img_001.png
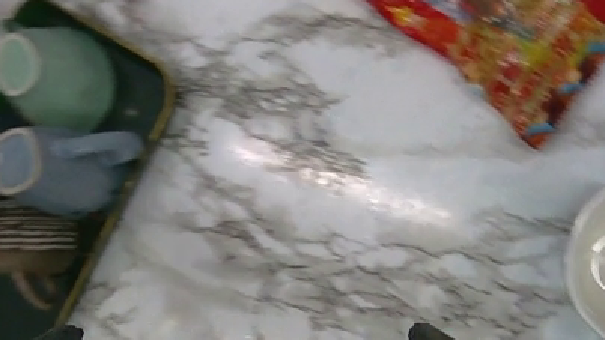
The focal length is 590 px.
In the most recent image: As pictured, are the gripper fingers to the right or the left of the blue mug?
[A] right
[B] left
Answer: A
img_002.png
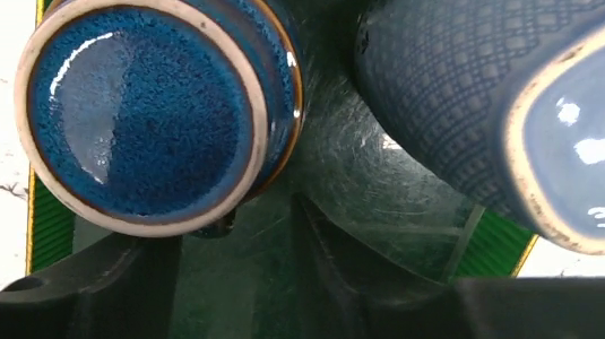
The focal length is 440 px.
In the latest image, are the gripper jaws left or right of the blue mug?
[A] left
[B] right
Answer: B
